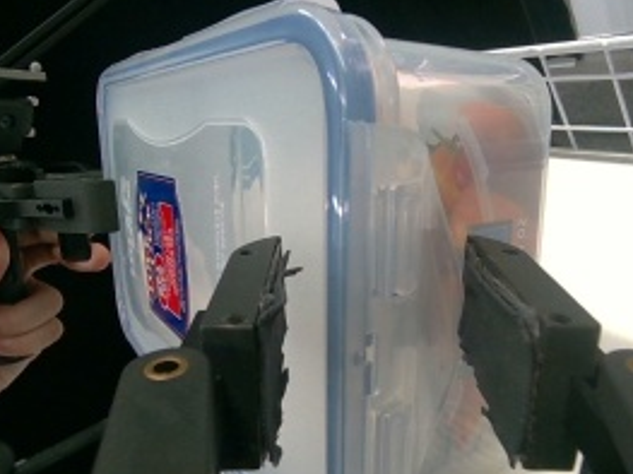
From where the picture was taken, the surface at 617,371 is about 6.5 cm away.
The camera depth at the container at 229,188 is 17.0 cm.
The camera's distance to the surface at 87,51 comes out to 108.7 cm.
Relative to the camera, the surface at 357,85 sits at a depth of 9.0 cm.
